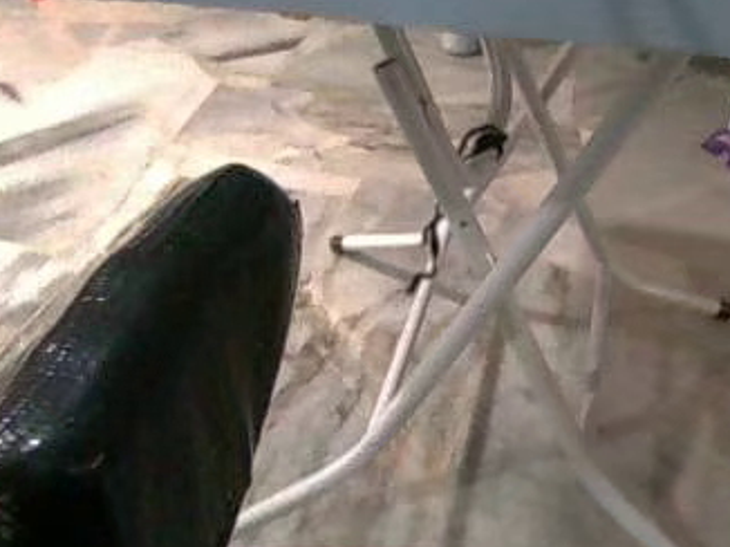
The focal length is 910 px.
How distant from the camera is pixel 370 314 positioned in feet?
4.126

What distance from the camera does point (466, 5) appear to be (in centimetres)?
40.6

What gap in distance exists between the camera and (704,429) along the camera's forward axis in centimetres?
109.1

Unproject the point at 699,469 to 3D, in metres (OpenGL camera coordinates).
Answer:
(0.394, -0.233, -1.044)

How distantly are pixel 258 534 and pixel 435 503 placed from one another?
0.632 ft

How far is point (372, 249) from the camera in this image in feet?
4.390

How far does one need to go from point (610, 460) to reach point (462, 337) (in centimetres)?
39.2

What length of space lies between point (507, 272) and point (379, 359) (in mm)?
485

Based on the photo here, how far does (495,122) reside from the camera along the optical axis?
89.3 centimetres

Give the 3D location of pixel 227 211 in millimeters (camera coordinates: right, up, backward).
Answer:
(-13, 6, -90)

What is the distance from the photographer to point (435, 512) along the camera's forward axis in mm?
1030

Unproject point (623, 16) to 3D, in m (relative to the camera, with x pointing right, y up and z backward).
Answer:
(0.116, 0.115, -0.392)

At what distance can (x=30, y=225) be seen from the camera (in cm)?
147.9

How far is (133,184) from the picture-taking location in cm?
154.5

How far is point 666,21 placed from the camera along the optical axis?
0.388 metres
